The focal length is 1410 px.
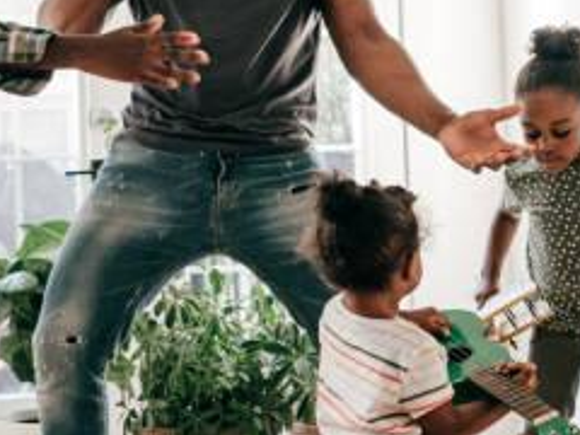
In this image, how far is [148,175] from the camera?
7.80ft

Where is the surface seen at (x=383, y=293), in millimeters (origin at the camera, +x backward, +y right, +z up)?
(-1732, 113, -93)

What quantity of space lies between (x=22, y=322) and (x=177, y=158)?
958 mm

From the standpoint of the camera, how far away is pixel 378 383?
1701 millimetres

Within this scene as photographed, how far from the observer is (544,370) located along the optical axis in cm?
271

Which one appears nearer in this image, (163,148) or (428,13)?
(163,148)

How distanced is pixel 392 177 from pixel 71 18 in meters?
1.57

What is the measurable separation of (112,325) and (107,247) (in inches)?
5.6

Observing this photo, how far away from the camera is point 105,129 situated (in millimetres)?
3564

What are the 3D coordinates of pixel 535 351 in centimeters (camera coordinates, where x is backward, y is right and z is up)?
(-273, 47, -26)

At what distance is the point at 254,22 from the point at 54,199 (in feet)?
4.78

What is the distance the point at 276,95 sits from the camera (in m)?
2.43

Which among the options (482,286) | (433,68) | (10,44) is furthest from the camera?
(433,68)

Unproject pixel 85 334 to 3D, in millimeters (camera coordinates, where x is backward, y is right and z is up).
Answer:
(-2404, -347, -199)

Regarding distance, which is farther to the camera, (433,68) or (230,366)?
(433,68)

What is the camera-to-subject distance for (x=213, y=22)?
2.41 metres

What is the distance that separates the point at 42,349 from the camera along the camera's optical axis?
2.42 metres

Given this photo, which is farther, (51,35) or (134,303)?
(134,303)

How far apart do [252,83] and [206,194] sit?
210mm

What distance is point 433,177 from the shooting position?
12.4 feet

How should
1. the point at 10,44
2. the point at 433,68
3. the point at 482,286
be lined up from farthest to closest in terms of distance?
the point at 433,68, the point at 482,286, the point at 10,44

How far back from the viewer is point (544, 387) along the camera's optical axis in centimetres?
270

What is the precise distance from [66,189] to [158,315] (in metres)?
0.56
